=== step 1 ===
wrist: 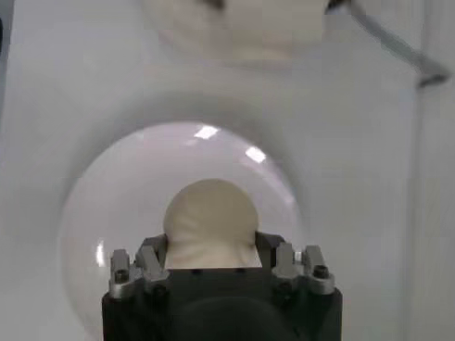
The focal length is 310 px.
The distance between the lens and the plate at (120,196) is 386 millimeters.
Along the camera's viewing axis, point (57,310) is 365 millimeters out.
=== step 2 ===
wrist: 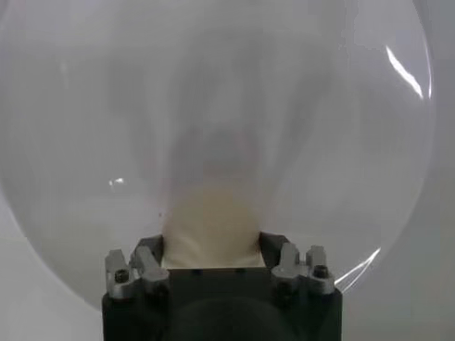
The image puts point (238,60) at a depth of 231 millimeters.
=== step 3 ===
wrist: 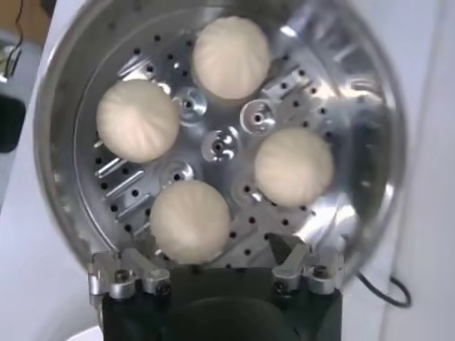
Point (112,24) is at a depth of 265 millimeters.
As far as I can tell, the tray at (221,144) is 303 millimeters from the camera.
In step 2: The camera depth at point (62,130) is 206 millimeters.
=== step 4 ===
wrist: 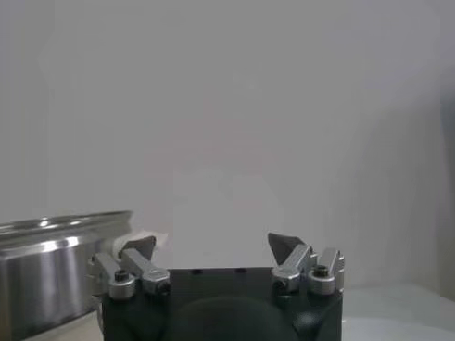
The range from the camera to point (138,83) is 579 millimeters.
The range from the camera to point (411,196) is 616 millimeters.
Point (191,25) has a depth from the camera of 595 millimeters.
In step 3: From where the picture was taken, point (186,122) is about 301 millimeters away.
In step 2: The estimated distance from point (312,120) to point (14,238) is 246 millimeters.
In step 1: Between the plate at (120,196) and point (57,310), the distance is 163 millimeters.
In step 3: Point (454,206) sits 515 millimeters from the camera.
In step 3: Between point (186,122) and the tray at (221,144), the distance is 41 millimeters.
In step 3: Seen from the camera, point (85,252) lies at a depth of 226 millimeters.
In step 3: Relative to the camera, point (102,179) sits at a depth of 286 millimeters.
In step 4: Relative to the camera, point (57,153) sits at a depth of 552 millimeters.
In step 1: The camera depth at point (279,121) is 452 millimeters.
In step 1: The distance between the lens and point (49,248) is 366 millimeters.
